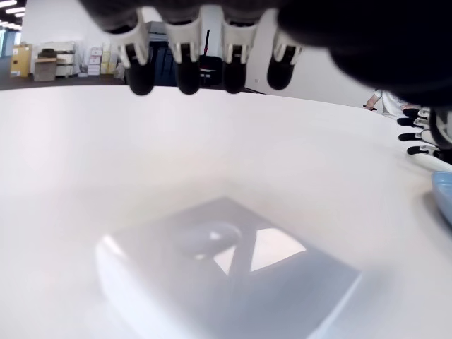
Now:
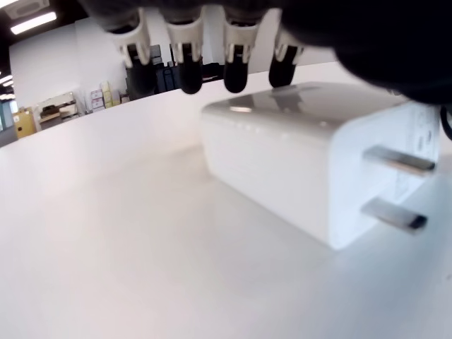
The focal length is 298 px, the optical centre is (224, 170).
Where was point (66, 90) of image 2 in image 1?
[69, 38]
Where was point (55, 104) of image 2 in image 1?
[55, 49]
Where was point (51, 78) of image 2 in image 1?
[60, 22]
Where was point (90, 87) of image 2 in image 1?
[92, 43]
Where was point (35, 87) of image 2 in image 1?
[42, 26]
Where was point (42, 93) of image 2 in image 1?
[46, 34]
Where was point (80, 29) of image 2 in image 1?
out of view
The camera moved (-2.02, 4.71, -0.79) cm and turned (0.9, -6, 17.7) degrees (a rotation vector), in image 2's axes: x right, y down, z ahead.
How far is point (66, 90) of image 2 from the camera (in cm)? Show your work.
Same point in image 1: (69, 38)
Lens distortion: too large to triangulate
Depth by eye ≈ 449.0 cm
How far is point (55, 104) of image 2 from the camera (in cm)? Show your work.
Same point in image 1: (55, 49)
Lens distortion: too large to triangulate
Depth by eye ≈ 446.5 cm
